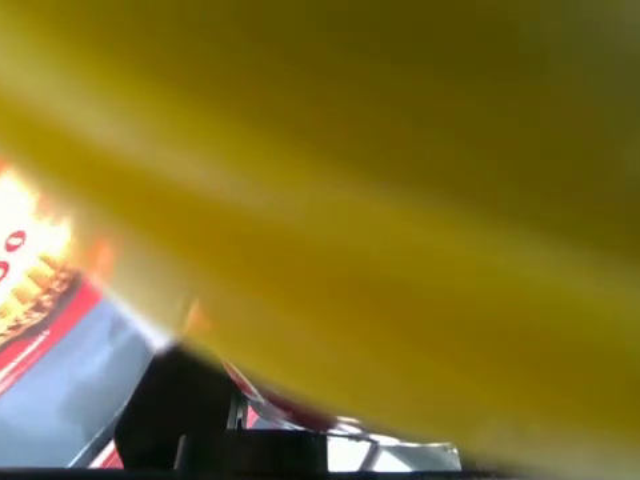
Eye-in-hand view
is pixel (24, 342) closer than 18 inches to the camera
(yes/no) Yes
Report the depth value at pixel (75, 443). ~23.9 centimeters
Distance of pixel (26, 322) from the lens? ~23.7 centimeters
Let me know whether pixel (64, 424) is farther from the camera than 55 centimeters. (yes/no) No
